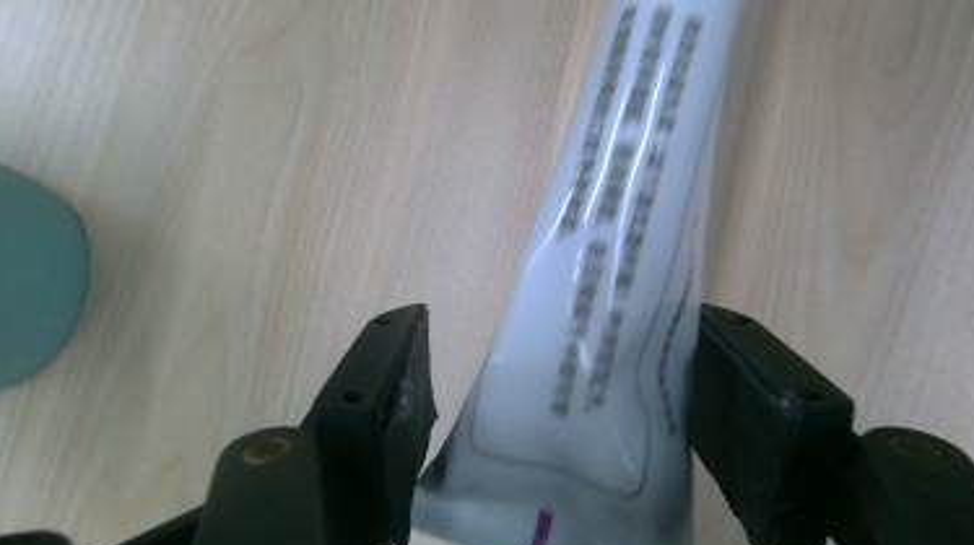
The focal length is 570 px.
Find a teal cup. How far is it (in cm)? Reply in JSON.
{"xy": [19, 240], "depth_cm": 14.8}
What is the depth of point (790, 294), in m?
0.146
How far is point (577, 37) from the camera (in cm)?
15.9
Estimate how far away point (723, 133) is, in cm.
15.1
